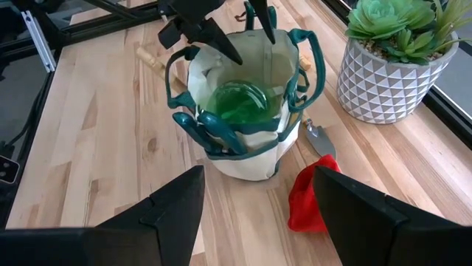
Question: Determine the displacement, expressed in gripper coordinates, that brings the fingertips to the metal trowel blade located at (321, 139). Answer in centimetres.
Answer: Right: 12.0 cm; down: 9.0 cm; forward: 26.6 cm.

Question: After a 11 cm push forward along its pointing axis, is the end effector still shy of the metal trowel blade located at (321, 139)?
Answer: Yep.

